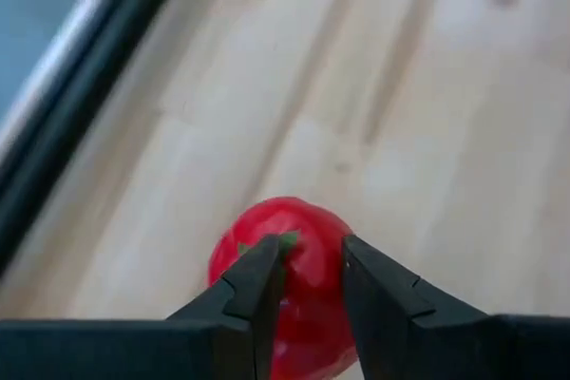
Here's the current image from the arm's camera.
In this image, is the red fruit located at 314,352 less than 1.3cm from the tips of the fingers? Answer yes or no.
no

